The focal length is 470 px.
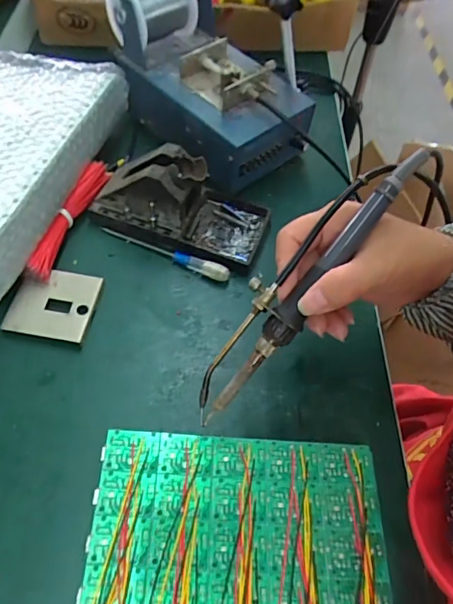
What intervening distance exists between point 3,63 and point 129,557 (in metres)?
0.489

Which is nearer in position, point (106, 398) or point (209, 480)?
point (209, 480)

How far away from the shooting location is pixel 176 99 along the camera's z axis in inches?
18.09

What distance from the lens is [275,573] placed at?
0.926 feet

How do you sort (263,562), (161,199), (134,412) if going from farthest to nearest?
1. (161,199)
2. (134,412)
3. (263,562)

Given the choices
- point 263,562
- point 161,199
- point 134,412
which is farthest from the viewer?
point 161,199

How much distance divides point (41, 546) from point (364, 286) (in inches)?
9.98

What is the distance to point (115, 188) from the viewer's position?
16.70 inches

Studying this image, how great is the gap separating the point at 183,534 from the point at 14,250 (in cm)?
23.8

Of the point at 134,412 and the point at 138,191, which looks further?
the point at 138,191

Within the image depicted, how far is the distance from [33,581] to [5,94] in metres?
0.419

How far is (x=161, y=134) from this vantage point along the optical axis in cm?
50.8

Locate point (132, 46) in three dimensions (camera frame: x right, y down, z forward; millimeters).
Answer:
(-95, -259, 468)

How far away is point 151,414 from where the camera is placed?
35.7 centimetres

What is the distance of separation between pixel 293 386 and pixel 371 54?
0.955m

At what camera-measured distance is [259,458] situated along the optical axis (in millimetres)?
316

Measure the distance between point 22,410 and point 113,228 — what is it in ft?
0.588

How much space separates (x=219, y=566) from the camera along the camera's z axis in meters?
0.282

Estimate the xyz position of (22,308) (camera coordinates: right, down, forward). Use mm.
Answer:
(-165, 5, 379)

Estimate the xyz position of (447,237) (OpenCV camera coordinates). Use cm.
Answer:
(14.4, -4.2, 31.2)

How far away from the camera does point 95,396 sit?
13.97 inches

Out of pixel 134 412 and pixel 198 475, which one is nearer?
pixel 198 475

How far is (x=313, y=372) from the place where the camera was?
383 mm
